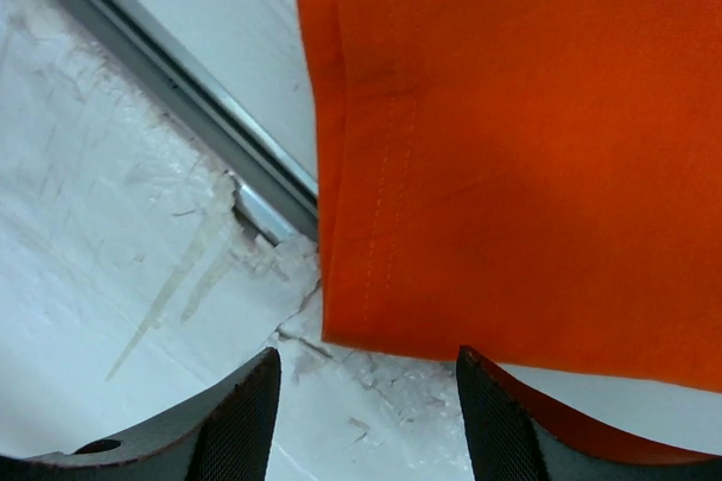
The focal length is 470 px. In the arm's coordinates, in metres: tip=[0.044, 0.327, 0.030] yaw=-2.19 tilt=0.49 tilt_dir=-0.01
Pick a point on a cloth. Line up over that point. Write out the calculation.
Cloth: at (532, 159)
Where the gripper would land: (376, 336)
Error right in the picture ≈ 0.041 m
Error up in the picture ≈ 0.060 m
Picture right, in the arm's axes = (cos(yaw), sin(yaw)) = (cos(-2.19), sin(-2.19)) = (-0.580, -0.814)
Picture up, in the arm's axes = (-sin(yaw), cos(yaw)) = (0.814, -0.580)
Move = error right × picture right + error up × picture up = 0.041 × (-0.580, -0.814) + 0.060 × (0.814, -0.580) = (0.025, -0.068) m
Target = tip + move = (0.044, 0.327) + (0.025, -0.068) = (0.069, 0.259) m
Distance to move = √(0.025² + (-0.068)²) = 0.072 m
Already lined up (within 0.02 m)? 0.072 ≥ 0.02, so no
